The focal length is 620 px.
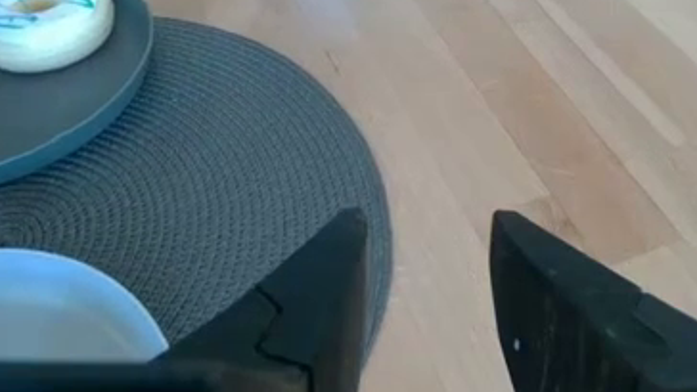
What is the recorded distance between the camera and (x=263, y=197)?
1.063 feet

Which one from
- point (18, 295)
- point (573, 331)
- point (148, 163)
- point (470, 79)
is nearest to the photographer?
point (573, 331)

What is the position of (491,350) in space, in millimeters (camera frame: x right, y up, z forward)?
(62, -66, 271)

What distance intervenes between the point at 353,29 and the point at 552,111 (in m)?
0.144

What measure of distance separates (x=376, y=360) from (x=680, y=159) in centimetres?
20.4

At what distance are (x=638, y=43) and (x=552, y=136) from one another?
114 mm

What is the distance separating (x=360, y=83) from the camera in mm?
380

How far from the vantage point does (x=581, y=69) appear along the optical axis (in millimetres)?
383

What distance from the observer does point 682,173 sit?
1.079ft

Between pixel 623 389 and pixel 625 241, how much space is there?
10.43 inches

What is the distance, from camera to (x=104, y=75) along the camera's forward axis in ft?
1.264

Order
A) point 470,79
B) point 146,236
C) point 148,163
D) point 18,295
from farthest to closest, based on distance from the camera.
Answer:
point 470,79, point 148,163, point 146,236, point 18,295

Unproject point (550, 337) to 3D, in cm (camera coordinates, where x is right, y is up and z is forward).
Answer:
(2.6, -1.8, 7.9)

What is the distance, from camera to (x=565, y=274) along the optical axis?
79 millimetres

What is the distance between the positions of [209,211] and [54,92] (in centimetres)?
14.2

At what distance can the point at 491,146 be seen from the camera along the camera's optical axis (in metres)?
0.344

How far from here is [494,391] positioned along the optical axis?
26.0 cm

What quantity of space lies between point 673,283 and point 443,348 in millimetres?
115

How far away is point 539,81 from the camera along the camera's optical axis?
378 mm

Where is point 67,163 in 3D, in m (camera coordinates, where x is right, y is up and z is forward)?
(-0.152, 0.018, 0.344)

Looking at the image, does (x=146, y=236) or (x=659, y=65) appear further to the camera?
(x=659, y=65)

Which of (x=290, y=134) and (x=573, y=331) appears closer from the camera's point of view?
(x=573, y=331)

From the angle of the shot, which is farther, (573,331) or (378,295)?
(378,295)
